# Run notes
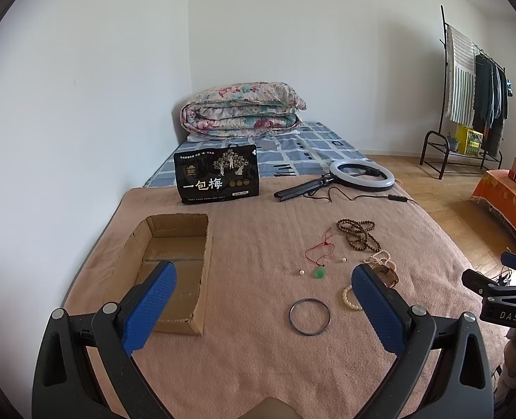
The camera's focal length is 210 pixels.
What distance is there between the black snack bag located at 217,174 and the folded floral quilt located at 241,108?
731 millimetres
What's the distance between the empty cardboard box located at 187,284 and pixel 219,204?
286 millimetres
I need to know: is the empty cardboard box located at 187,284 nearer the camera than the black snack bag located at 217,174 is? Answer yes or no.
yes
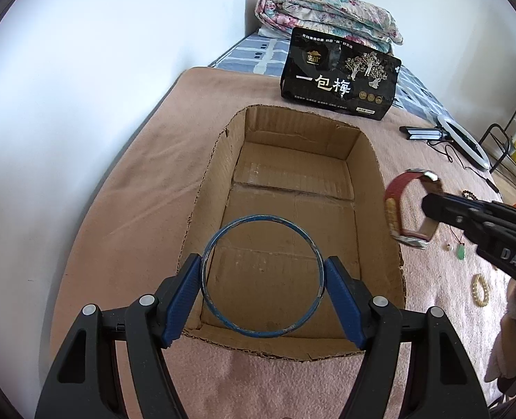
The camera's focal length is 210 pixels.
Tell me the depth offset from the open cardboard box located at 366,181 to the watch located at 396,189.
-96 millimetres
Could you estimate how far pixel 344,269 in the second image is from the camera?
98 millimetres
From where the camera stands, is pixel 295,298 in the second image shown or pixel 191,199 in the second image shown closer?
pixel 295,298 in the second image shown
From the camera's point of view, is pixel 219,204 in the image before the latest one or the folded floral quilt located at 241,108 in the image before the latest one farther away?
the folded floral quilt located at 241,108 in the image before the latest one
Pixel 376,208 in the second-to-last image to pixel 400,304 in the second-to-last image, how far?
559 millimetres
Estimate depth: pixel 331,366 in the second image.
153 millimetres
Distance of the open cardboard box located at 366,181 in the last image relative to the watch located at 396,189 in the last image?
102 millimetres
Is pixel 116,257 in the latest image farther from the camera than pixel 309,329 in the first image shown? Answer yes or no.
no
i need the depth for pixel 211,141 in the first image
1189 millimetres
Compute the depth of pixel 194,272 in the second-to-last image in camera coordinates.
394 millimetres
